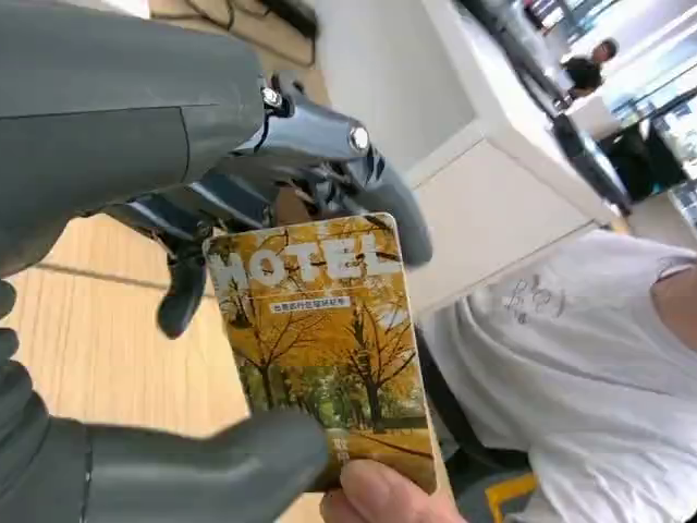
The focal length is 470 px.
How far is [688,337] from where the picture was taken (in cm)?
46.0

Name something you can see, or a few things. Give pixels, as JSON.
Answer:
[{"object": "hotel card", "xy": [326, 339]}]

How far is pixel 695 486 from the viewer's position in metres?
0.42

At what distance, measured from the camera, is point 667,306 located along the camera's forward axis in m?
0.48

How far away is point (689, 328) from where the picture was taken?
459 mm
